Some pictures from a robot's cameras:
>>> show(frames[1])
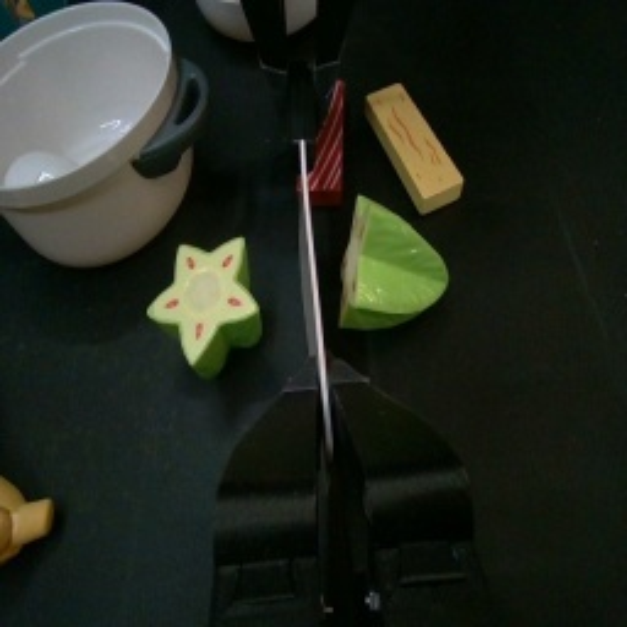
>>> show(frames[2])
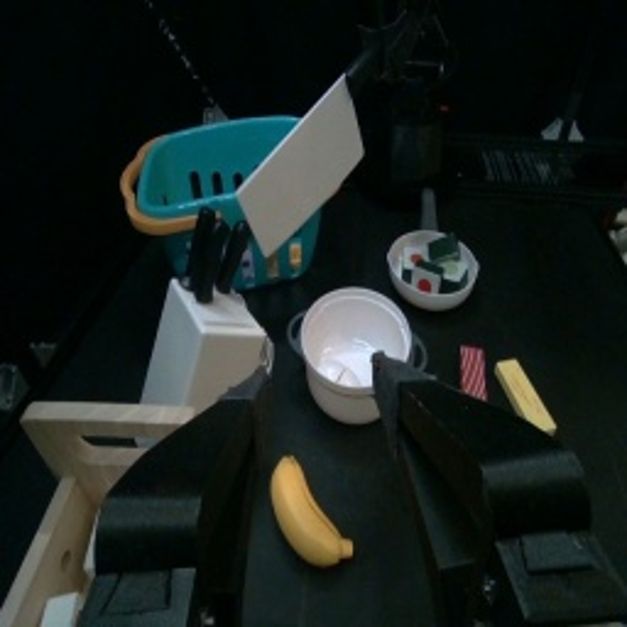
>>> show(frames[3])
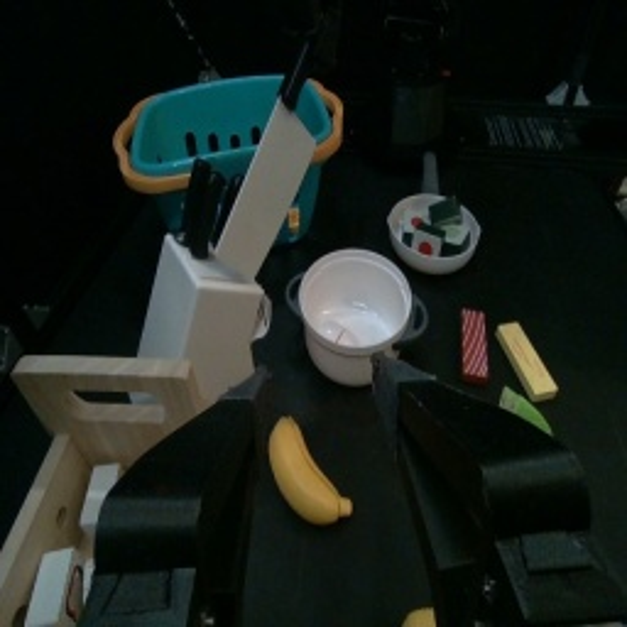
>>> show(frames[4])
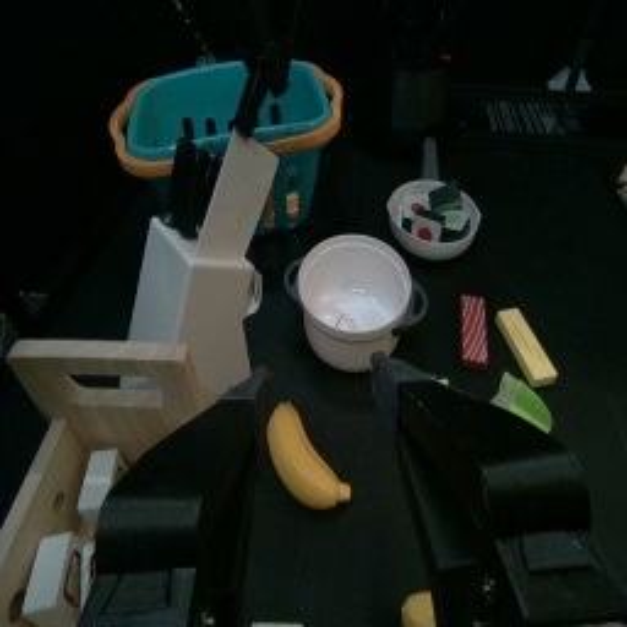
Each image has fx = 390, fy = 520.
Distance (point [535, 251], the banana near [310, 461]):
14.2 inches
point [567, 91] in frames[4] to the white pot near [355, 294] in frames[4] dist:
23.1 inches
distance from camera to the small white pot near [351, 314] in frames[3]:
16.8 inches
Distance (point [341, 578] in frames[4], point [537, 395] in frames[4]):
9.0 inches
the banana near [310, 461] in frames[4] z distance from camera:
12.2 inches
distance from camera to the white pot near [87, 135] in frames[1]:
9.0 inches
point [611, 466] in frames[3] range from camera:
13.1 inches
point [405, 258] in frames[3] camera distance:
18.8 inches
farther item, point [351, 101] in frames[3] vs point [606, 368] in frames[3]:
Point [351, 101] in frames[3]
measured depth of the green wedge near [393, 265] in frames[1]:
6.5 inches
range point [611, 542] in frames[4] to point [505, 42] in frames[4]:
26.1 inches
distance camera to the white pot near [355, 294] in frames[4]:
17.0 inches
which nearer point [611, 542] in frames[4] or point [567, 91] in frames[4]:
Point [611, 542] in frames[4]
